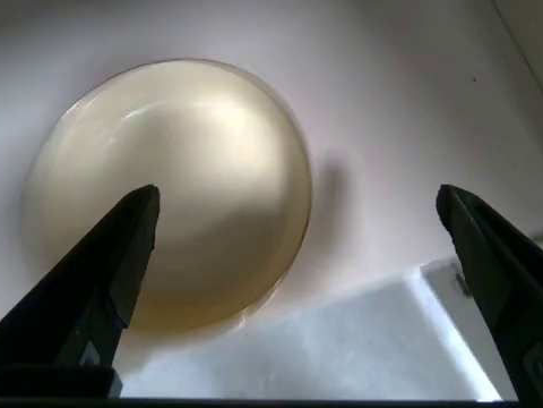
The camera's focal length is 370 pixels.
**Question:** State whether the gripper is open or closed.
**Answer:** Open

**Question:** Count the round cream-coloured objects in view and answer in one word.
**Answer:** One

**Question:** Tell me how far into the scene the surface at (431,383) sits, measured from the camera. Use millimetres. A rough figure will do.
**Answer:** 546

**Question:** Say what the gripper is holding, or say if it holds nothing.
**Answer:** Nothing

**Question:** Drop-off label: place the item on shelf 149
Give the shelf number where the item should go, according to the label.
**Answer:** Shelf 149

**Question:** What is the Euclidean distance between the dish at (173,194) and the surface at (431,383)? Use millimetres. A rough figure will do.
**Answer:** 539

